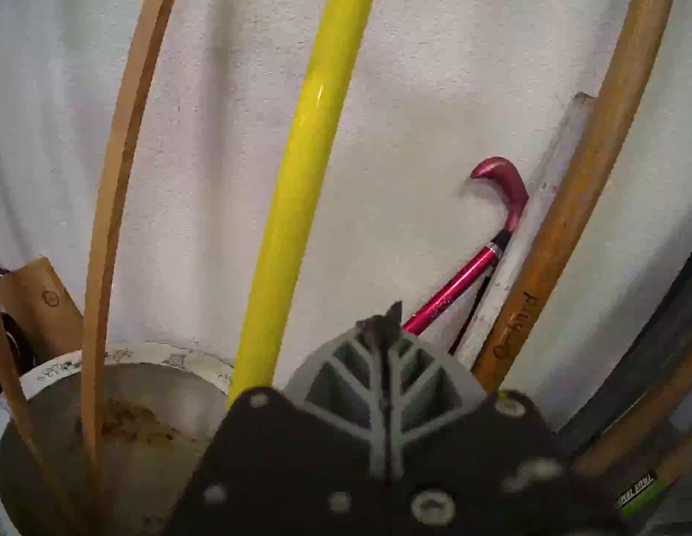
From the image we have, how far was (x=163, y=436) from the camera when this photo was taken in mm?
609

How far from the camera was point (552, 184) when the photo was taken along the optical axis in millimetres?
304

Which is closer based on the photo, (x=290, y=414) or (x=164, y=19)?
(x=290, y=414)

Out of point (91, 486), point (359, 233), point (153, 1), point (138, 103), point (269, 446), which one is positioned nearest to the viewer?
point (269, 446)

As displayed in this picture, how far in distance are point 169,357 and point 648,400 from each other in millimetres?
599

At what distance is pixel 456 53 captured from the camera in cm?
30.7

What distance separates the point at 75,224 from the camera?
1.561 ft

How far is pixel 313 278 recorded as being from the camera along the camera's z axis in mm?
447

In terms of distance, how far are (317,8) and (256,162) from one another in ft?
0.553

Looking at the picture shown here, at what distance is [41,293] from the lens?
52.4 cm

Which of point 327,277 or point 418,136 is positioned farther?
point 327,277

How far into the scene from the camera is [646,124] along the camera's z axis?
11.75 inches

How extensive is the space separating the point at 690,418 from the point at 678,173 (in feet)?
0.880

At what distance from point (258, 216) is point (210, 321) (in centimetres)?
18.4

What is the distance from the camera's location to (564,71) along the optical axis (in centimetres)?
29.3

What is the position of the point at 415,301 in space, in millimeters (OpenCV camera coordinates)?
(84, 42, 434)

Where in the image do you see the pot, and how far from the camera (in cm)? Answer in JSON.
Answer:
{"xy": [42, 375], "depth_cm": 41.3}

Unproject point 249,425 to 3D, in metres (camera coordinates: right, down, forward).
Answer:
(-0.020, 0.033, 0.075)

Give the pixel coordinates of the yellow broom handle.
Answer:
(318, 119)
